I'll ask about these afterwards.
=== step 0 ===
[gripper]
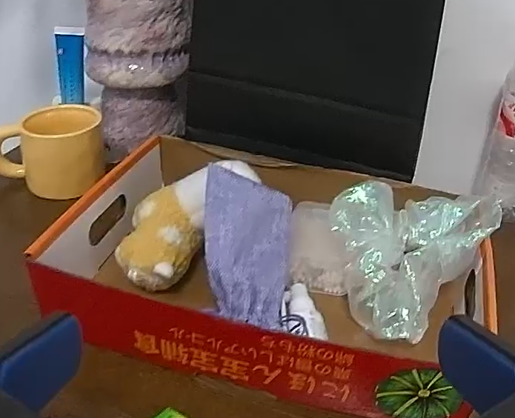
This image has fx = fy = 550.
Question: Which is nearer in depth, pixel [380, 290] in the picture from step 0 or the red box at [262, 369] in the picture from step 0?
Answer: the red box at [262, 369] in the picture from step 0

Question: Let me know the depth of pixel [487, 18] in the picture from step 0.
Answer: 55.0 cm

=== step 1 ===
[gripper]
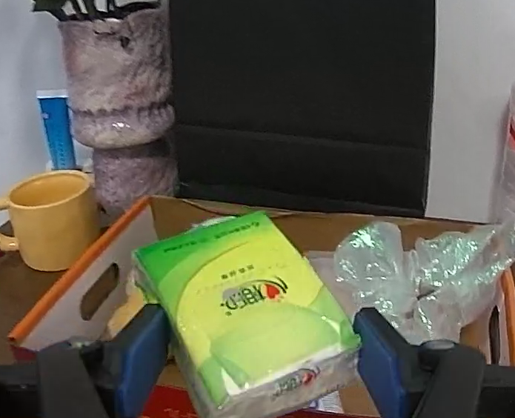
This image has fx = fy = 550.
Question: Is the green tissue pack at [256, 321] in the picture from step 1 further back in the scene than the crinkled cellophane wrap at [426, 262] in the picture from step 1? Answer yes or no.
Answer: no

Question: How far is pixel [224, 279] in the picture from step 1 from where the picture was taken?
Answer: 14.8 cm

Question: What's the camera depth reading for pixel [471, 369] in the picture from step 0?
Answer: 11.3 cm

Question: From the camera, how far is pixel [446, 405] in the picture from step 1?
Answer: 7.6 cm

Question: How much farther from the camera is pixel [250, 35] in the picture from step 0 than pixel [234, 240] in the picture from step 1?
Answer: 37.4 cm

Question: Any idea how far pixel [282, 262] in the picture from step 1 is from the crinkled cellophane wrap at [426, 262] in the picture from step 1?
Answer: 27.7 cm

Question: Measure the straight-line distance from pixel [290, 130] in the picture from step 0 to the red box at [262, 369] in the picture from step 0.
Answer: 28.2 cm

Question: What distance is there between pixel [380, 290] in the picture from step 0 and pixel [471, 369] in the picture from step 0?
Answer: 30.7 cm

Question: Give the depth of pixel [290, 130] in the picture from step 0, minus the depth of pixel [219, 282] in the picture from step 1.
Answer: 41.9 cm

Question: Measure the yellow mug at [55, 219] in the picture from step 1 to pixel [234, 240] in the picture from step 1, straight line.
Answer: 41.4 cm

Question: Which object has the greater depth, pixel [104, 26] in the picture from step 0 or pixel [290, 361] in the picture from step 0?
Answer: pixel [104, 26] in the picture from step 0

